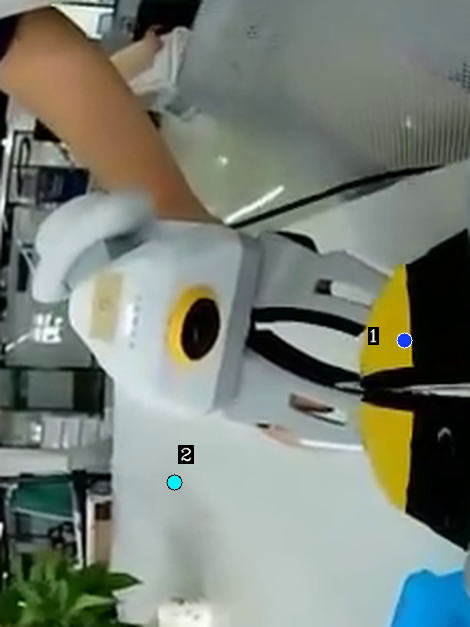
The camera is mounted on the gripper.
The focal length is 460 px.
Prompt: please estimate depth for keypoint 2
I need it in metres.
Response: The depth is 0.819 meters.

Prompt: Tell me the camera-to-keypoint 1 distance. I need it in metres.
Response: Looks like 0.093 meters.

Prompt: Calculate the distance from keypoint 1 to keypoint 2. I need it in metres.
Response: About 0.806 meters apart.

